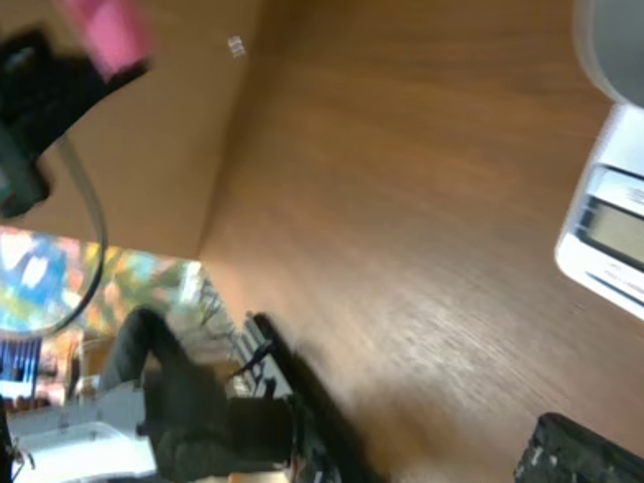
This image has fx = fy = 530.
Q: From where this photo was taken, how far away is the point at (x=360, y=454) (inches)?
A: The camera is 18.2 in from the point at (x=360, y=454).
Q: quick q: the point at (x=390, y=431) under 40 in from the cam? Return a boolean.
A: true
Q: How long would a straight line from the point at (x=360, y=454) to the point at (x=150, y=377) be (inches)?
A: Straight line: 7.6 in.
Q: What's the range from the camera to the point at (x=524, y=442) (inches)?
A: Depth: 12.9 in.
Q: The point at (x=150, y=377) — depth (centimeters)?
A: Around 45.6 cm.
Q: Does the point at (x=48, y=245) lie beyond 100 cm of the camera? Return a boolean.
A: true
